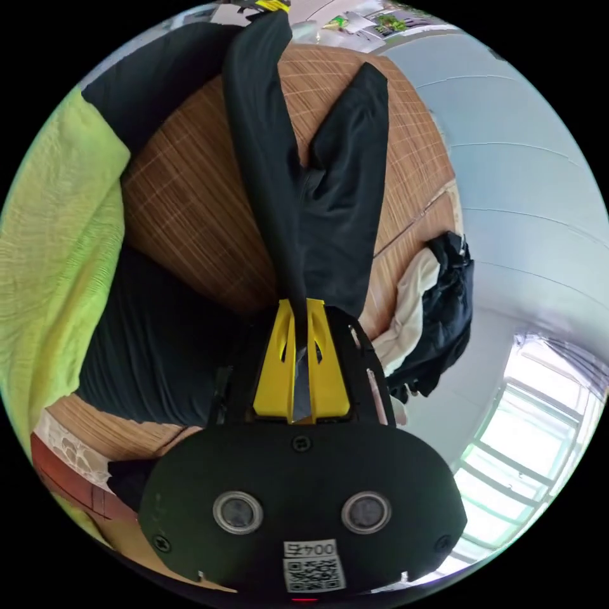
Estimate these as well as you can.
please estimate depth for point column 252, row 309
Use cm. 39.5 cm
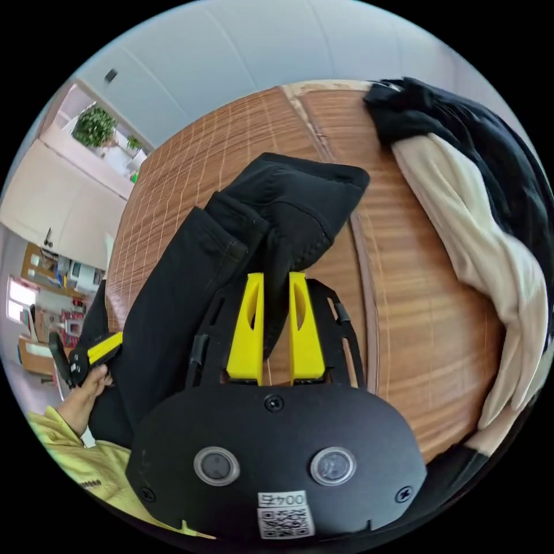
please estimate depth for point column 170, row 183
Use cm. 40.4 cm
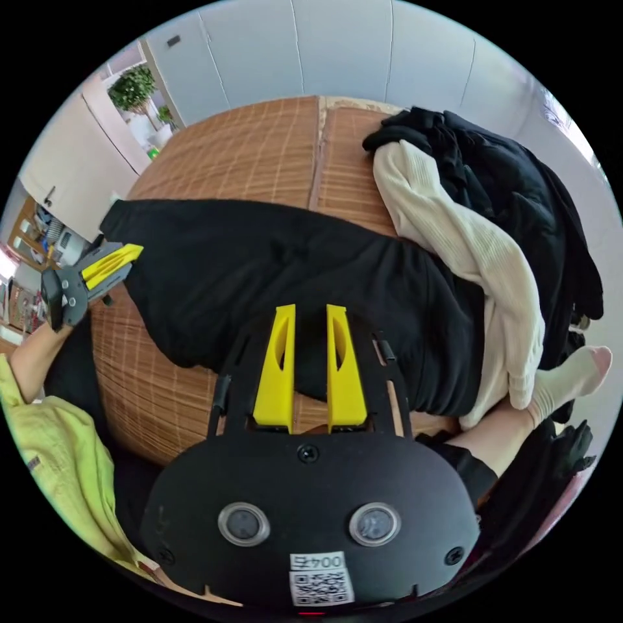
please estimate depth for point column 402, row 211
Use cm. 25.6 cm
